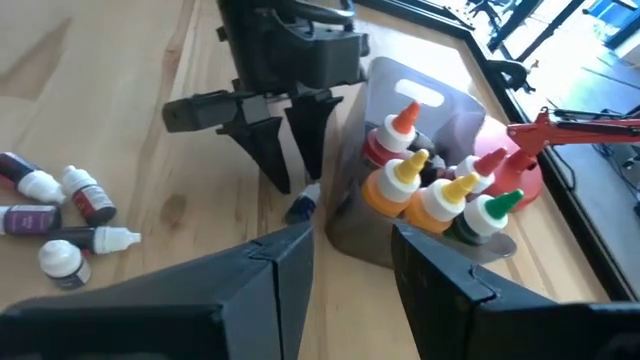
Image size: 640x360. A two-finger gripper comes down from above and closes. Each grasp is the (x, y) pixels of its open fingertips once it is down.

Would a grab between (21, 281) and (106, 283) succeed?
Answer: Yes

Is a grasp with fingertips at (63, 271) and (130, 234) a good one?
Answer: No

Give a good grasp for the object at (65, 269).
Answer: [[30, 293], [104, 250]]

